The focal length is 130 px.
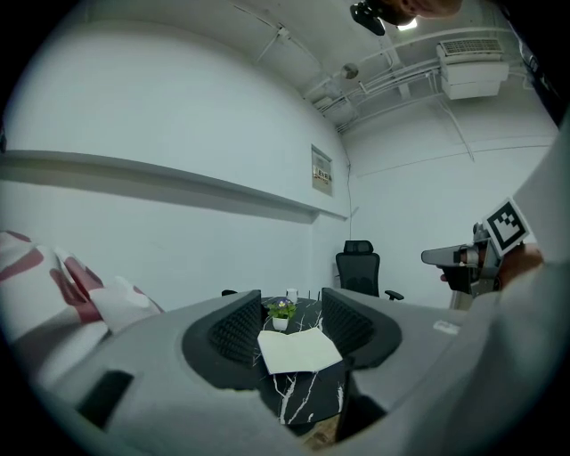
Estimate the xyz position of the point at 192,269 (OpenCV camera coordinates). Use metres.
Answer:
(-0.578, 0.262, 0.698)

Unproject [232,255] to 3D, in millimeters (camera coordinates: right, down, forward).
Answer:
(-386, 199, 878)

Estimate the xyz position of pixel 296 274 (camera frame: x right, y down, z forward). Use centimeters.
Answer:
(8.2, 47.8, 128.1)

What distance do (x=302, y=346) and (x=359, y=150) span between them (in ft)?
7.829

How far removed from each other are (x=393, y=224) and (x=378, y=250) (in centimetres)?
37.9

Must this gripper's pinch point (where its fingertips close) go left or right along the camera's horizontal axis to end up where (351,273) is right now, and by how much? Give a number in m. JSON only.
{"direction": "right", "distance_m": 0.685}

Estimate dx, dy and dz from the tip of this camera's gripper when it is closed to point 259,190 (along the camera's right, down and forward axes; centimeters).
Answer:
(-20.0, -30.1, 77.5)

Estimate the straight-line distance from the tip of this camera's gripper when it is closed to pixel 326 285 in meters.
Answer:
1.552

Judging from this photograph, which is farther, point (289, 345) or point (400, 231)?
point (400, 231)

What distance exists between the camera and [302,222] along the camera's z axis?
138.6 cm

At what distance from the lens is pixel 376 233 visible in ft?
5.211

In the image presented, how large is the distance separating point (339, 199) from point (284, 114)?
3.906 ft

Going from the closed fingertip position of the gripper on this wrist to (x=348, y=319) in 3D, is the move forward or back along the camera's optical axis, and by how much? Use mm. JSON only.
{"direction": "back", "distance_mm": 45}

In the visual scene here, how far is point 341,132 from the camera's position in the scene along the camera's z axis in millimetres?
1924

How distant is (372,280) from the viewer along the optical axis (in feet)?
4.144

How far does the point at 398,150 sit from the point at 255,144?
1.836 meters

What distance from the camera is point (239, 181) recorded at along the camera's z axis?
2.570 ft

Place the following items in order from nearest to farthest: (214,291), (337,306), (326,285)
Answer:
(337,306)
(214,291)
(326,285)

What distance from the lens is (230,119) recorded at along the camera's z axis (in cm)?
73.7

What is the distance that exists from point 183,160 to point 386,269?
2.202 m

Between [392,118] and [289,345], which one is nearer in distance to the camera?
[289,345]

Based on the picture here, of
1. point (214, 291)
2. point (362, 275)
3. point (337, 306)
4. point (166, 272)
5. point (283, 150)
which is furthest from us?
point (362, 275)

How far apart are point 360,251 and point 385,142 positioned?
1.594m

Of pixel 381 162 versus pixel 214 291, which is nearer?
pixel 214 291

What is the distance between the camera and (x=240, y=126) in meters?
0.790

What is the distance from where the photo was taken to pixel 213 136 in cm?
66.7

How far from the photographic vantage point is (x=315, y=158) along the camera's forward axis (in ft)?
4.760
